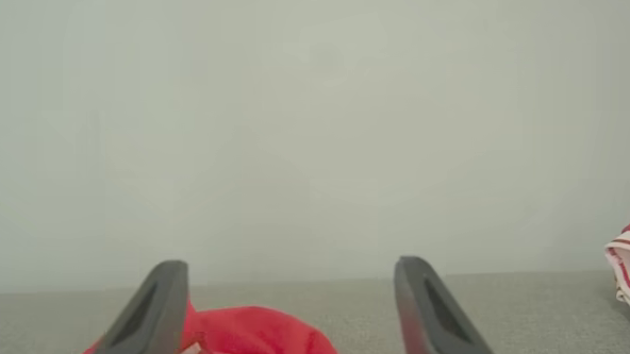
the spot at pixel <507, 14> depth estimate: 498 millimeters
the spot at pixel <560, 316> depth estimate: 332 millimeters
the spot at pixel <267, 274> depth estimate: 613 millimeters
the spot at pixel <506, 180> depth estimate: 534 millimeters
